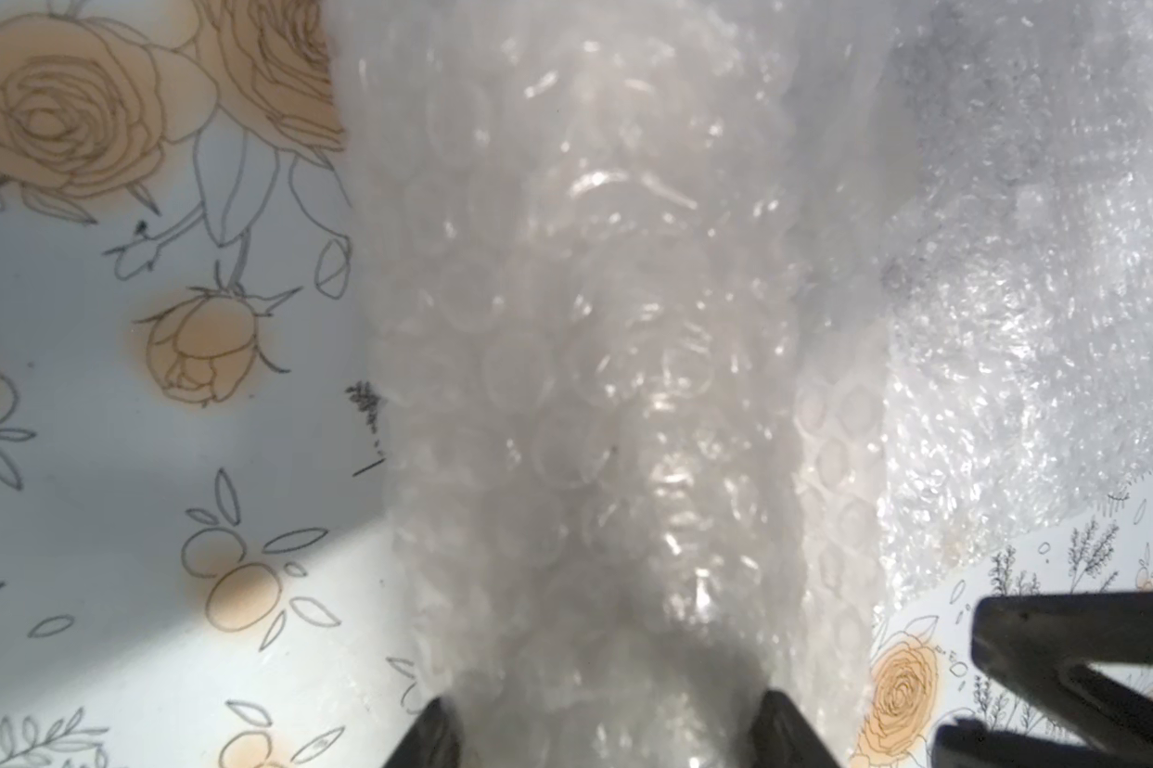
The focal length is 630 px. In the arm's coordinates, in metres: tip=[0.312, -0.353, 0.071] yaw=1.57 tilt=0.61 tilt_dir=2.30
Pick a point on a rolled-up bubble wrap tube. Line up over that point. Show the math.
Rolled-up bubble wrap tube: at (895, 172)
Spot straight below the gripper: (597, 721)
Offset right in the image ≈ 0.118 m
Offset up in the image ≈ 0.095 m
Image right, in the arm's axes = (cos(yaw), sin(yaw)) = (cos(1.57), sin(1.57)) = (0.001, 1.000)
Image up, in the arm's axes = (-sin(yaw), cos(yaw)) = (-1.000, 0.001)
Move = offset right * image right + offset up * image up = 0.118 * (0.001, 1.000) + 0.095 * (-1.000, 0.001) = (-0.095, 0.118) m
New position = tip + move = (0.312, -0.353) + (-0.095, 0.118) = (0.217, -0.235) m
Length of the move = sqrt((-0.095)^2 + 0.118^2) = 0.151 m
Lined up already (within 0.02 m)? 0.151 >= 0.02, so no
